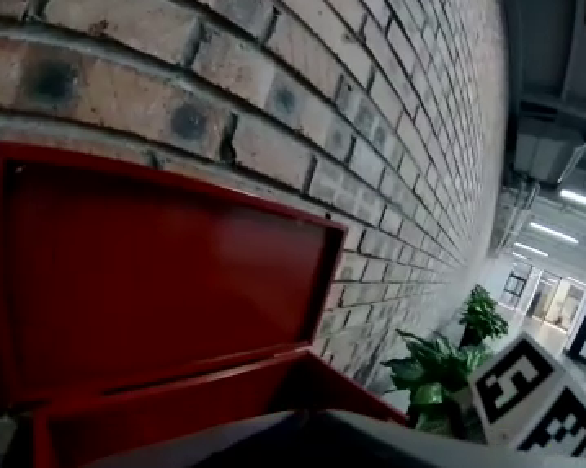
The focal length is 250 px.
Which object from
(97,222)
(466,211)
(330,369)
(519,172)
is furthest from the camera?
(519,172)

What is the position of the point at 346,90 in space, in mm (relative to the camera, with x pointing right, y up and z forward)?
(70, 202, 329)

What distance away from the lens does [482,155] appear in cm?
129.2

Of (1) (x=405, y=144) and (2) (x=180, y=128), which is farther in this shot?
(1) (x=405, y=144)

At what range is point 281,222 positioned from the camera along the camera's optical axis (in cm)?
27.9

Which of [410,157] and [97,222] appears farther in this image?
[410,157]

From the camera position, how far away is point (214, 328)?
24.4 cm

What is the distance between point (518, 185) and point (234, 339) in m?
4.83

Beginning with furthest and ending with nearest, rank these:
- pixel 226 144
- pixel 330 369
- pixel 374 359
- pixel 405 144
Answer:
pixel 374 359 → pixel 405 144 → pixel 330 369 → pixel 226 144

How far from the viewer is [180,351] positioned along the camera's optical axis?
0.717ft

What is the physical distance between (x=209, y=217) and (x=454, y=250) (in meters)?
1.59

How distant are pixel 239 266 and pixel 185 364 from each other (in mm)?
119

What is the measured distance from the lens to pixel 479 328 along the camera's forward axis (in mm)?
1981

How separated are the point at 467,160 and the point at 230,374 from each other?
1.25m

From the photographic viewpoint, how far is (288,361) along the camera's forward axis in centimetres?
30.7

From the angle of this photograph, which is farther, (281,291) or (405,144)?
(405,144)

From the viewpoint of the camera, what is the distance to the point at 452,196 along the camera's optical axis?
94.2cm

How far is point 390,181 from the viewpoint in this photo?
0.49 meters

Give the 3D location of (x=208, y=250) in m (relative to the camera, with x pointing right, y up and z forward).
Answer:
(-0.078, -0.013, 0.225)

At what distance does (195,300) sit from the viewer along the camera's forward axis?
224mm

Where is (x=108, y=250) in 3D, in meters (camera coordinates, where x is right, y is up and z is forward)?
(-0.138, -0.006, 0.166)

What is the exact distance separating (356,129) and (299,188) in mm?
142

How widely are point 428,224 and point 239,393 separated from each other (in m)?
0.77
